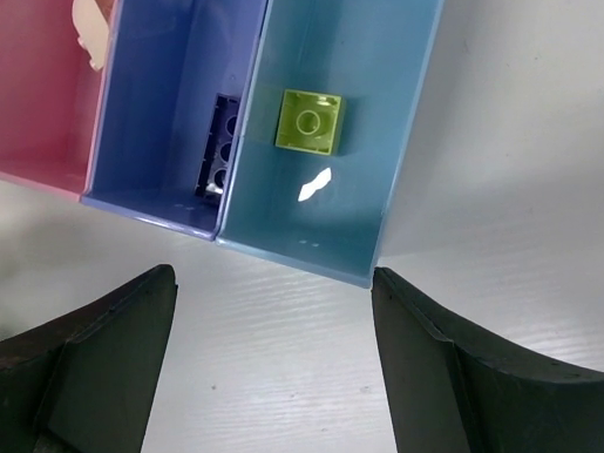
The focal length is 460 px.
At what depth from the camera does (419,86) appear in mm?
192

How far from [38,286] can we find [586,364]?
0.355 meters

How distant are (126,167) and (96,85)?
3.42 inches

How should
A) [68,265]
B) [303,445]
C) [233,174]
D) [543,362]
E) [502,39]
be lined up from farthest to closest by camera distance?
[68,265], [303,445], [502,39], [233,174], [543,362]

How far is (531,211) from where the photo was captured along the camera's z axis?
0.252 metres

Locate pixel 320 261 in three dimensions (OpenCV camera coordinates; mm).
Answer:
(8, 16, 212)

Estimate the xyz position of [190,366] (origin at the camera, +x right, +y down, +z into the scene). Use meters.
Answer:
(-0.075, 0.094, 0.306)

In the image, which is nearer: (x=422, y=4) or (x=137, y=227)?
(x=422, y=4)

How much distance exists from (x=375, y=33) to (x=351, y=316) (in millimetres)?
164

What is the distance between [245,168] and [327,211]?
0.070 meters

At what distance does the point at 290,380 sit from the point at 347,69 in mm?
192

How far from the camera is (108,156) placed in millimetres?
235

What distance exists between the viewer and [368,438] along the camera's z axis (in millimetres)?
284

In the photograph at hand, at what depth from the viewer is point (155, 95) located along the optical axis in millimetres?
262

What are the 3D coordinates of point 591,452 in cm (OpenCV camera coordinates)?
(2.9, 2.3, 4.8)

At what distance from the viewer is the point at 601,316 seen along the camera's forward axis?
0.250 meters

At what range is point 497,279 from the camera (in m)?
0.259

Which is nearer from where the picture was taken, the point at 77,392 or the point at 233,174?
the point at 77,392

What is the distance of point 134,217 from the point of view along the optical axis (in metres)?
0.221

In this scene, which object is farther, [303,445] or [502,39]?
[303,445]

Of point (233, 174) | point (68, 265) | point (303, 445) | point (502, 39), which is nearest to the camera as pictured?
point (233, 174)

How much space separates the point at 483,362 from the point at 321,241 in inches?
7.29

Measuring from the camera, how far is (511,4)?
24.4cm
